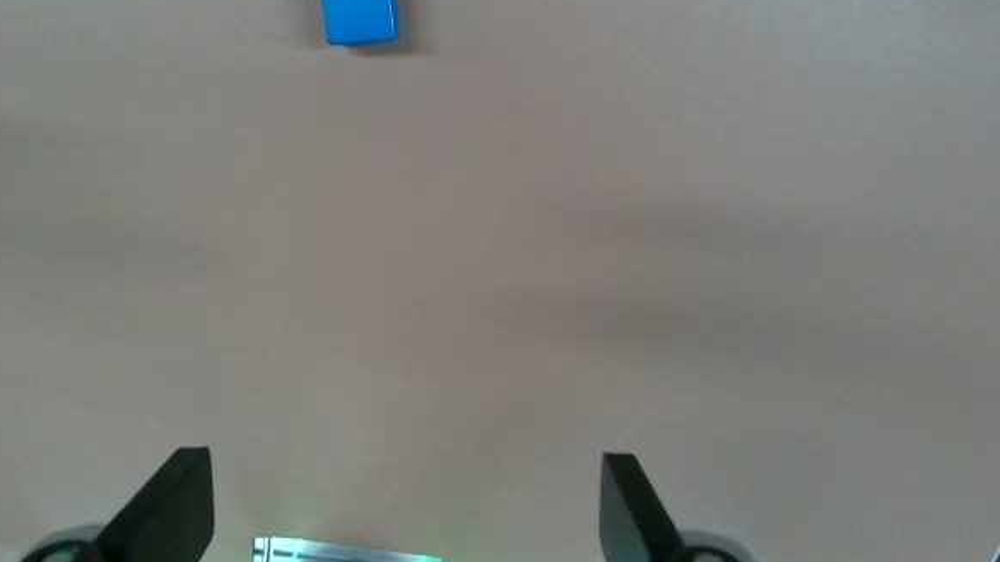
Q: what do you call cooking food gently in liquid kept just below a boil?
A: simmering
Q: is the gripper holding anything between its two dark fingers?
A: no, nothing between them
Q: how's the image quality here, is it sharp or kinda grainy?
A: it's a bit soft and grainy, with dull, uneven light on the surface.
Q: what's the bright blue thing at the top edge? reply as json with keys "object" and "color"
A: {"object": "block", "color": "blue"}
Q: What distance along the pointing axis separates the jaws from the blue block at pixel 361,5? (Unit: inches) No need to be exact.
A: Approx. 13 inches.
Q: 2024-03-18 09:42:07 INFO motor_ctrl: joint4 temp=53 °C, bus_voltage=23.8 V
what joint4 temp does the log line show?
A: 53 °C
Q: Where do I need to move, side to side and up and down, to be pointing at the blue block at pixel 361,5? (Unit: inches) No need to be exact.
A: Needs 2 inches left and 7 inches up to point at the blue block at pixel 361,5.
